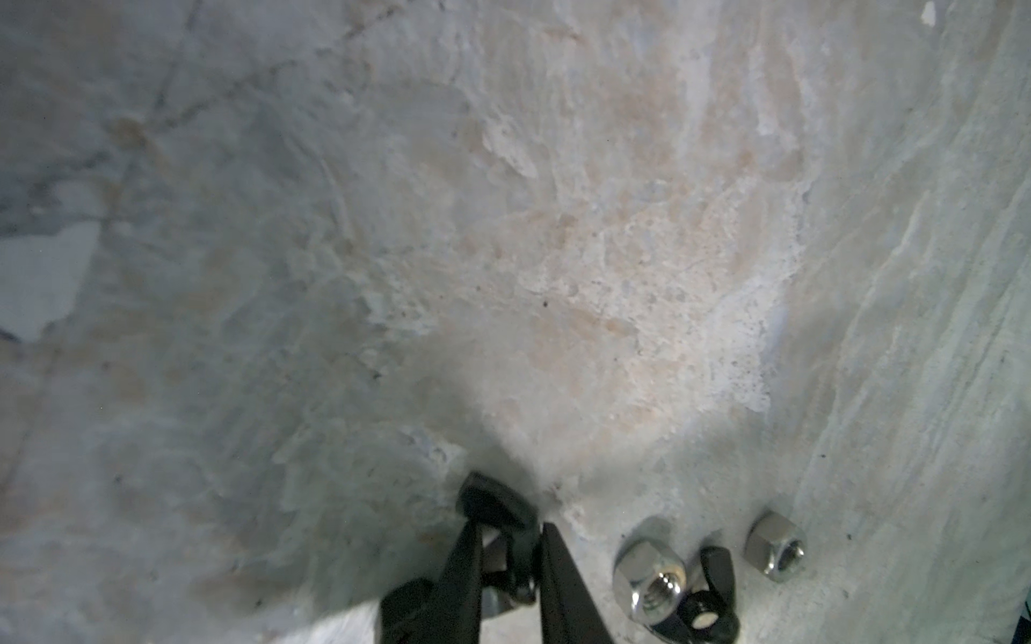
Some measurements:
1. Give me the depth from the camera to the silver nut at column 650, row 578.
Approx. 111mm
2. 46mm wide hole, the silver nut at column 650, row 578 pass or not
Yes
